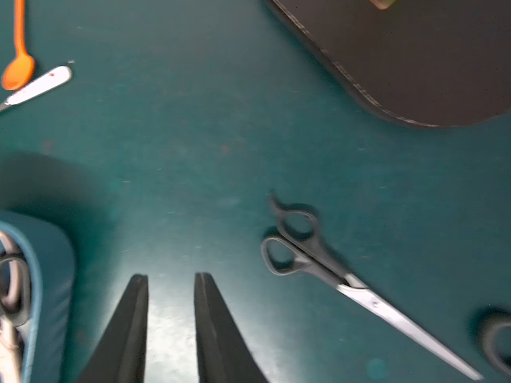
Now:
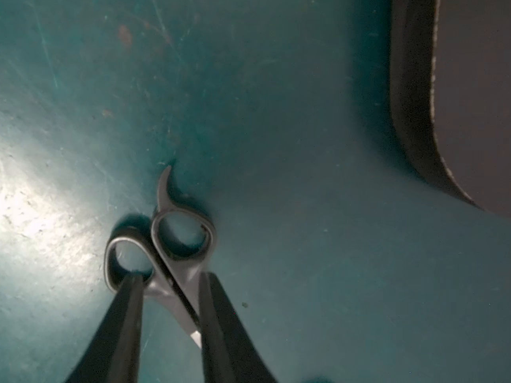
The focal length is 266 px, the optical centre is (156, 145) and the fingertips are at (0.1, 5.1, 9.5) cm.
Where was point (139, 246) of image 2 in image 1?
[276, 240]
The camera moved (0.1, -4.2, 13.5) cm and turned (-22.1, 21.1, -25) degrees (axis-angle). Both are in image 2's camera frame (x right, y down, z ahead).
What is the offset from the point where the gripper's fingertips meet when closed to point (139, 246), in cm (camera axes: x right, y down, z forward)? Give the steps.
Same point in image 1: (276, 240)
Lens distortion: small
With the camera's turn undone = (276, 240) rotated by (22.1, -21.1, 25) degrees = (145, 149)
Parallax in y = 149 - 246 = -97 px
Pixels from centre = 149 - 145 = 4 px
Depth = (focal length * move down - pixels from centre * move ahead) / parallax = (266 * (-4.2) - 4 * 13.5) / (-97) = (-1117.2 - 54) / (-97) = -1171.2 / (-97) = 12.1 cm
Right of the camera: about -0.8 cm
Down from the camera: about 4.3 cm
Offset = (right, down, depth) - fingertips = (-0.8, 4.3, 12.1) - (0.1, 5.1, 9.5) = (-0.9, -0.8, 2.6) cm
Between the fingers? no
